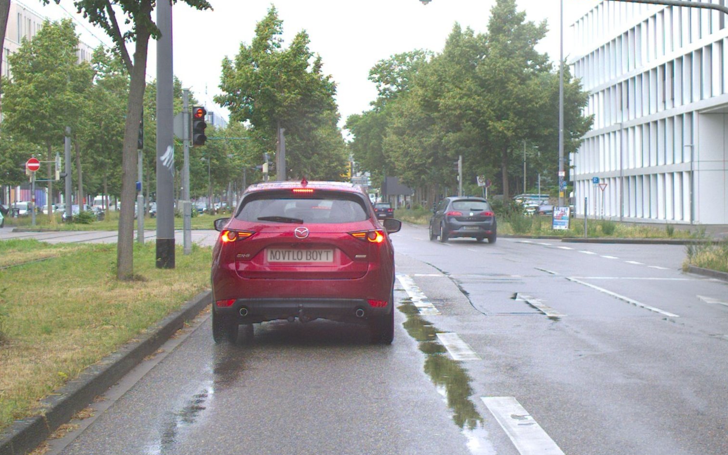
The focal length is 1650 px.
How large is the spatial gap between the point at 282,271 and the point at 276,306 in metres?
0.36

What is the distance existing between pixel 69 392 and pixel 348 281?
15.9 ft

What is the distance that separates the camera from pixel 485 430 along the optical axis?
414 inches

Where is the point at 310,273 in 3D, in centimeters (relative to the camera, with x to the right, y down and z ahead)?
(-51, 44, 1578)

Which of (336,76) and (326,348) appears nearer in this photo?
(326,348)

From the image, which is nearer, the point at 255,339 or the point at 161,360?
the point at 161,360

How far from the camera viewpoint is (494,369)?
14484 mm

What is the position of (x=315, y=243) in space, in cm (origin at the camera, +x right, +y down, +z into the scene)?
(-47, 16, 1583)

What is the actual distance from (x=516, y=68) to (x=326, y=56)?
9.25 metres

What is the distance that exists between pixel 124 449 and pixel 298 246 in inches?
240

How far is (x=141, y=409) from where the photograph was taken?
11.5 metres

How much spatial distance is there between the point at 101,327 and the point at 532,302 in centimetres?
881

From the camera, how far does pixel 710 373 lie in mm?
14344

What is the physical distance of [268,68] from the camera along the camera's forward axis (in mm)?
77996

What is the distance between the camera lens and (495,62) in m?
78.7

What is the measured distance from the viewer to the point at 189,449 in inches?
384

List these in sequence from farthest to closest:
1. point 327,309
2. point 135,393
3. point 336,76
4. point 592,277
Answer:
point 336,76 → point 592,277 → point 327,309 → point 135,393

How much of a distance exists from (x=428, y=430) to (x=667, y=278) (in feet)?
69.5

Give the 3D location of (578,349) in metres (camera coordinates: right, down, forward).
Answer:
(2.14, 1.21, 16.50)

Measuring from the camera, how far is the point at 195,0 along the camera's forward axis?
86.1 feet

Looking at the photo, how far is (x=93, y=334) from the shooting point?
15.8 m

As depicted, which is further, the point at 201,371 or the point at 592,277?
the point at 592,277

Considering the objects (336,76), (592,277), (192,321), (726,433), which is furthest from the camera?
(336,76)
